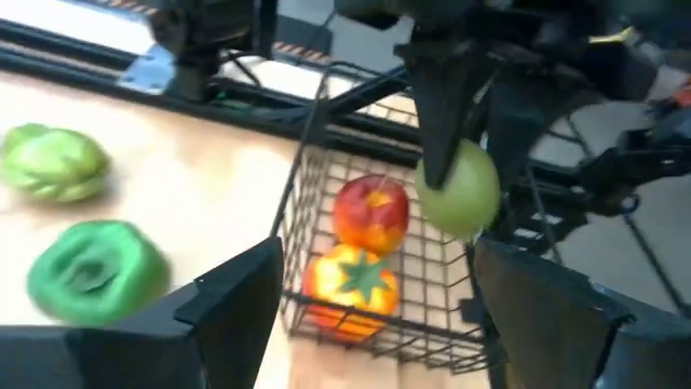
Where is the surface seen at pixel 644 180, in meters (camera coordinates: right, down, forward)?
(0.419, -0.025, 0.491)

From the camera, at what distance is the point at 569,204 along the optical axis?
539 mm

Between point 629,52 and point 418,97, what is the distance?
0.373ft

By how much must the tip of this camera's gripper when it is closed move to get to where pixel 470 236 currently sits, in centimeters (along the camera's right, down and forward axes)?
(5.9, 0.2, 8.8)

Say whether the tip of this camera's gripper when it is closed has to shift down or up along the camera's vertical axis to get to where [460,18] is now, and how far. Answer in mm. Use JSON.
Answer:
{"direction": "up", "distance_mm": 94}

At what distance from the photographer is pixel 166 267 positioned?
10.01 inches

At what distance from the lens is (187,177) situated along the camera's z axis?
383mm

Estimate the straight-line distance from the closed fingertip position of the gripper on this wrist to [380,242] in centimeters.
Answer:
20.2

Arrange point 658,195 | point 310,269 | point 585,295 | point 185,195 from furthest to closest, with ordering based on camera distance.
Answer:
point 658,195 > point 185,195 > point 310,269 > point 585,295

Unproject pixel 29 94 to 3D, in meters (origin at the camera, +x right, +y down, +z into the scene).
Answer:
(-0.369, -0.120, 0.401)

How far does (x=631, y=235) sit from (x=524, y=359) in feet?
7.587

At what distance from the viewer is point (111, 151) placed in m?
0.379

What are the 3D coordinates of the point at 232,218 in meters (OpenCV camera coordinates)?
(-0.120, 0.021, 0.364)

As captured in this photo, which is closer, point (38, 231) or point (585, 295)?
point (585, 295)

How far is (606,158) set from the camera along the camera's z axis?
512 mm

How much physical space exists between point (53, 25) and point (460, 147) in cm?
60.0

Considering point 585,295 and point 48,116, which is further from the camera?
point 48,116

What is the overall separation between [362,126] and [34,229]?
0.380 metres

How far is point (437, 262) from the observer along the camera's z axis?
0.394 metres

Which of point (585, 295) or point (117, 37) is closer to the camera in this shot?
point (585, 295)

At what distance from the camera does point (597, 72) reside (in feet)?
0.637

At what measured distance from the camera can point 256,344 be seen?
0.085m

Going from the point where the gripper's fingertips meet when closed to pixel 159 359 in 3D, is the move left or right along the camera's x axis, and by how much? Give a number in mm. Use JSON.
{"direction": "left", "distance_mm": 37}

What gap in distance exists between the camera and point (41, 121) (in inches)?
14.96

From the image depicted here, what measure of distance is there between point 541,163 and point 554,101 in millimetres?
422

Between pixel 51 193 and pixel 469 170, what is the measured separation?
0.336 meters

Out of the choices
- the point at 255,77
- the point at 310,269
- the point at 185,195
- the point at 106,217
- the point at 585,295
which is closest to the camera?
the point at 585,295
